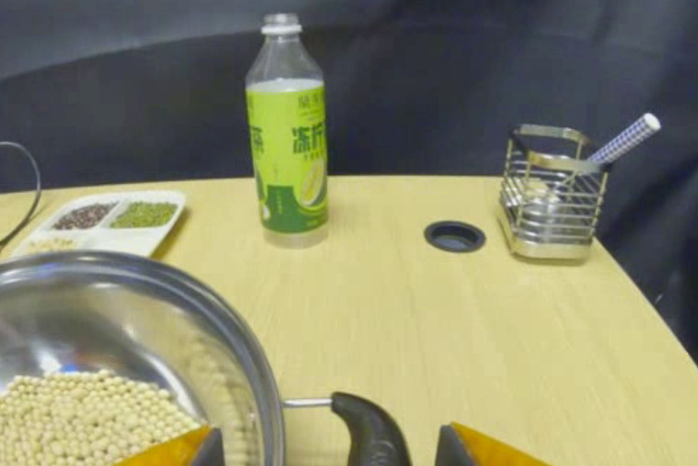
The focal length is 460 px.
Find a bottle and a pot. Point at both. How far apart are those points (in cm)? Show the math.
Bottle: pixel (285, 85), depth ≈ 32.0 cm
Pot: pixel (82, 309), depth ≈ 24.8 cm
Offset in the image plane ≈ 21.7 cm
Depth offset = 32.0 - 24.8 = 7.2 cm
Distance = sqrt(offset in the image plane^2 + depth offset^2) = sqrt(21.7^2 + 7.2^2) = 22.9 cm
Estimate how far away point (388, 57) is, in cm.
55.2
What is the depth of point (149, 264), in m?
0.238
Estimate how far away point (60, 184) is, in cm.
65.1
